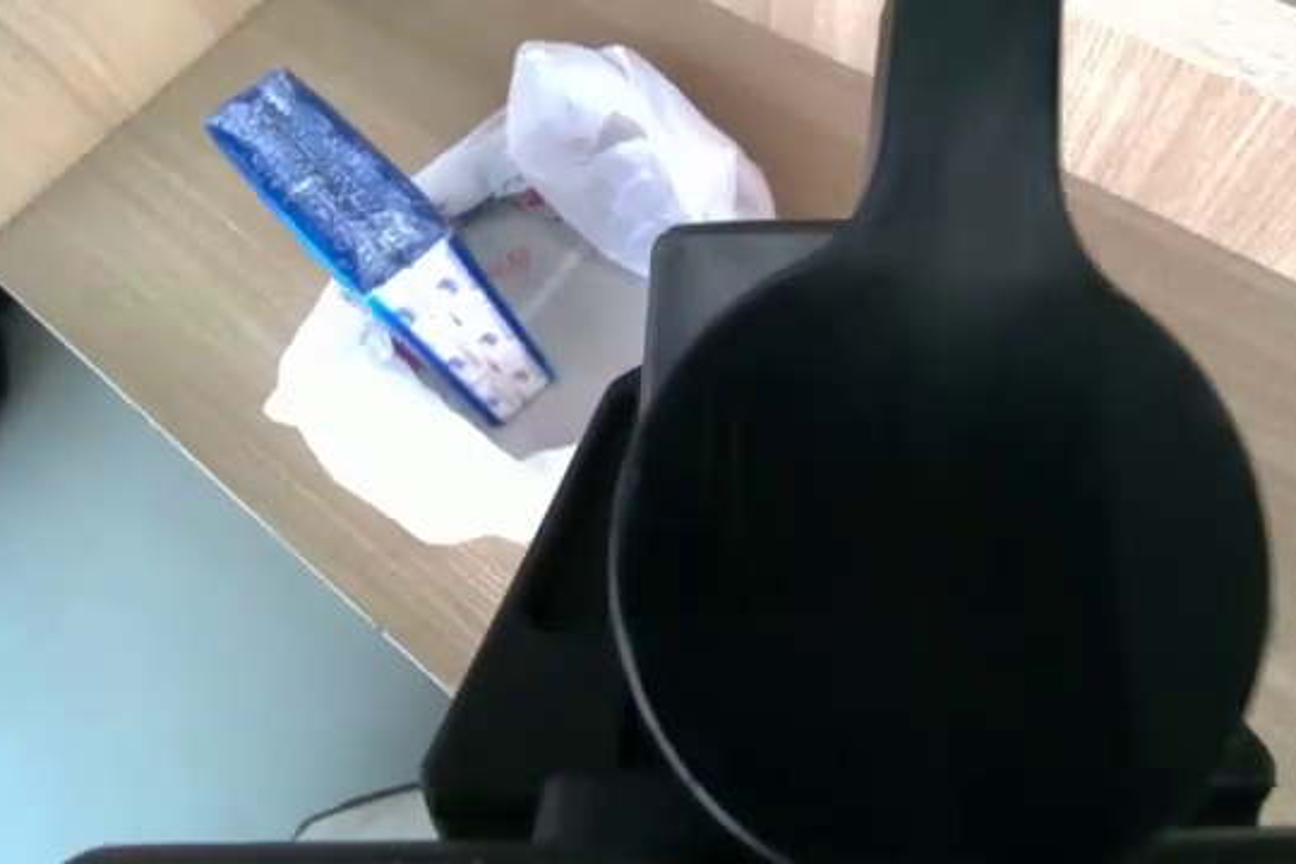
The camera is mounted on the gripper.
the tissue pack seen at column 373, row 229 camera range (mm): 345
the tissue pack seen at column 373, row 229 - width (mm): 53
